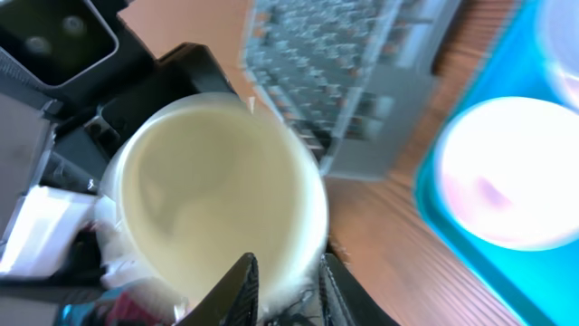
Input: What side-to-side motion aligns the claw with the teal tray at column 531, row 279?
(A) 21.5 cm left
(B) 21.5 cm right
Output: (B) 21.5 cm right
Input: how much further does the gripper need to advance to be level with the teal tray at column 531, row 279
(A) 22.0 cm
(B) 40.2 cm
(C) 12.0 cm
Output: (C) 12.0 cm
